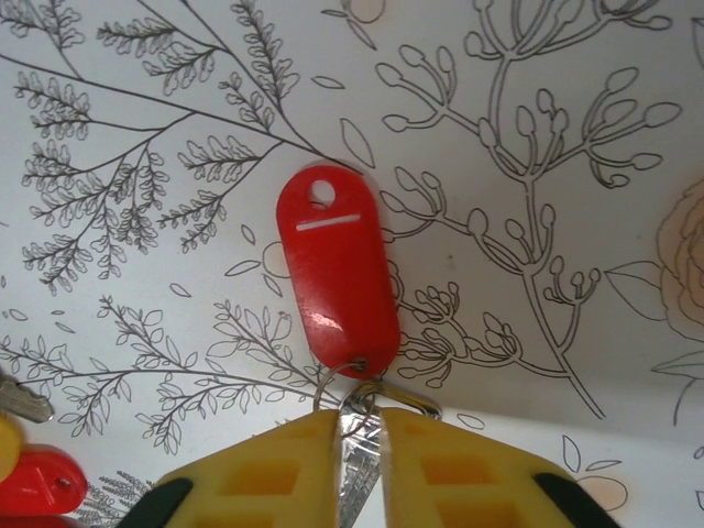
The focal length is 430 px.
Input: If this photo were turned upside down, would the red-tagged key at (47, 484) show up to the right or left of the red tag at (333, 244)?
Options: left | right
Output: right
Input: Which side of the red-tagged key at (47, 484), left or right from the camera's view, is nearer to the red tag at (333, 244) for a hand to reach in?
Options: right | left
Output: right
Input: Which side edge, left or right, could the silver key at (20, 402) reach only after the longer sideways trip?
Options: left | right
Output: right
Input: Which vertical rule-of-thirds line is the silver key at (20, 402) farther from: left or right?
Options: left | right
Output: right
